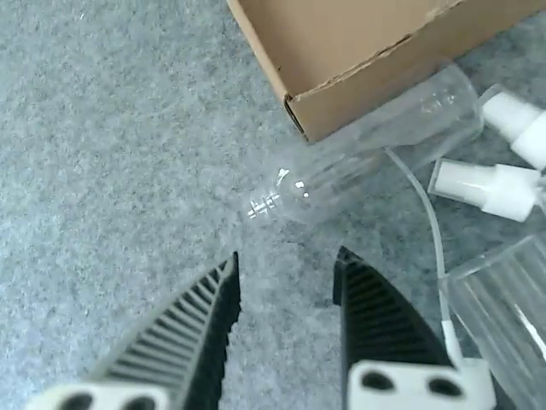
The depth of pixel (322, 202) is 0.192 metres.
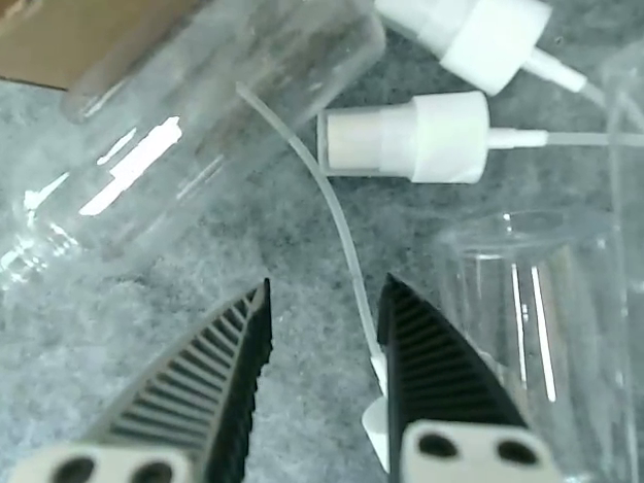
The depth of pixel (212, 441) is 0.080 metres.
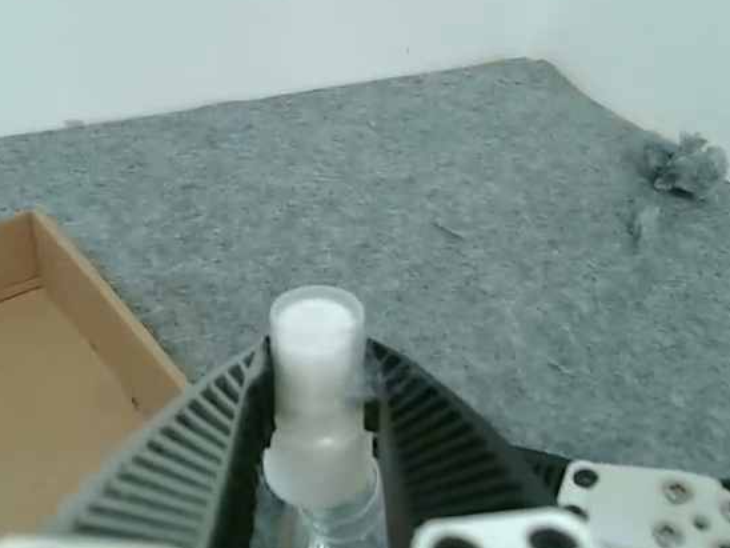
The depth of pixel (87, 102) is 0.433 metres.
